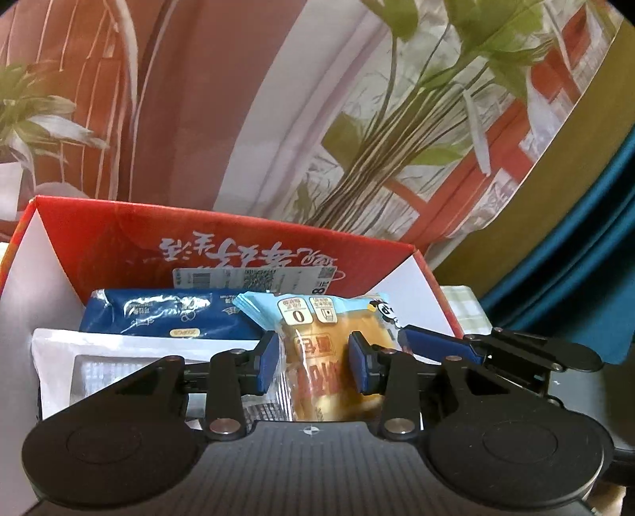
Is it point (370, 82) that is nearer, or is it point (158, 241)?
point (158, 241)

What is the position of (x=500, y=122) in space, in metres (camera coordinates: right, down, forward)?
(0.240, -0.185, 0.288)

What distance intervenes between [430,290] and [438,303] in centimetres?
1.4

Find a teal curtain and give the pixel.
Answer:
[575,254]

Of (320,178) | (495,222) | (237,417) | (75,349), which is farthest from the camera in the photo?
(495,222)

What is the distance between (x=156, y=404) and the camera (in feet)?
0.204

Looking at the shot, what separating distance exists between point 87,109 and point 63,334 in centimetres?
21.7

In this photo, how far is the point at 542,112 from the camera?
0.266 metres

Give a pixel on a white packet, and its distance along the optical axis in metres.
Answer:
(119, 357), 0.116 metres

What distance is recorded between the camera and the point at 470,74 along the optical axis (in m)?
0.240

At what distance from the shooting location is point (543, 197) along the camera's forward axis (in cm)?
41.3

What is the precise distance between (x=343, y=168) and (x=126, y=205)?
25.9 centimetres

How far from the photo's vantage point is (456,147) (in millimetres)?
323

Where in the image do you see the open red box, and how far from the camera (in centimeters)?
(238, 254), 19.3 centimeters

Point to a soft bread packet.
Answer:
(317, 353)

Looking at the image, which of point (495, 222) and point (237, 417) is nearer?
point (237, 417)

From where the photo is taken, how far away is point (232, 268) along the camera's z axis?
0.202 metres

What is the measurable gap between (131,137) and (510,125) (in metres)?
0.442

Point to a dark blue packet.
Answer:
(166, 319)

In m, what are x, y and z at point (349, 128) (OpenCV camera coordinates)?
(0.040, -0.150, 0.296)

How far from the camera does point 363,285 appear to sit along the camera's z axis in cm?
26.6

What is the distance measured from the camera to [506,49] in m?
0.207
